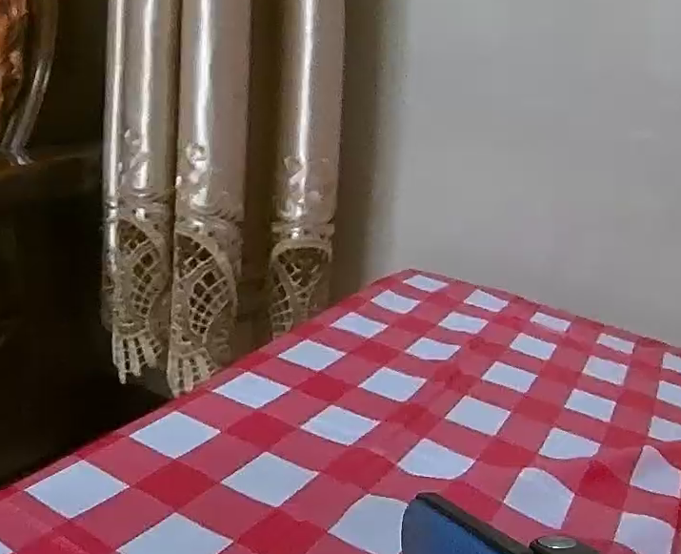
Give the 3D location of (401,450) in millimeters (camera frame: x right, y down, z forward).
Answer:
(31, 83, 340)

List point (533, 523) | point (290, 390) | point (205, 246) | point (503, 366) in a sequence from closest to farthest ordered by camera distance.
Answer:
point (533, 523) < point (290, 390) < point (503, 366) < point (205, 246)

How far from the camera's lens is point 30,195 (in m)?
0.608

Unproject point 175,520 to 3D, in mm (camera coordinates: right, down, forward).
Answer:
(-63, 96, 266)

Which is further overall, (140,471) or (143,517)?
(140,471)

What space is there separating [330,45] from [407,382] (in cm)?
32.4

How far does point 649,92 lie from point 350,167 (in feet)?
0.973

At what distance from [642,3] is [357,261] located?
372mm

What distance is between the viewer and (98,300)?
707 millimetres

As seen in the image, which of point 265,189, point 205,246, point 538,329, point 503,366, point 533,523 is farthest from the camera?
point 265,189

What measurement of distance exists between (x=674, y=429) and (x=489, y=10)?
1.251ft

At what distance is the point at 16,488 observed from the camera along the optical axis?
0.881ft

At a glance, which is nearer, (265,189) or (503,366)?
(503,366)

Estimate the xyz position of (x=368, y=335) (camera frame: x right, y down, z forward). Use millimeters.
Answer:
(19, 38, 473)

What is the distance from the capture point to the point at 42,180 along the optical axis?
0.617 metres

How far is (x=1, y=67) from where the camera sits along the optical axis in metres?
0.645

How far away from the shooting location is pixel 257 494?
29.2 centimetres

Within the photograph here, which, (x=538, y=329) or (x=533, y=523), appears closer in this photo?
(x=533, y=523)

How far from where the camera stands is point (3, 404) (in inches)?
25.66

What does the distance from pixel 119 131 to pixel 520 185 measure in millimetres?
358

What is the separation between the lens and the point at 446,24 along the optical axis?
618 millimetres

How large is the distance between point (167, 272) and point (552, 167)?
35.3 centimetres

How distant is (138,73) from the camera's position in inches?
22.85
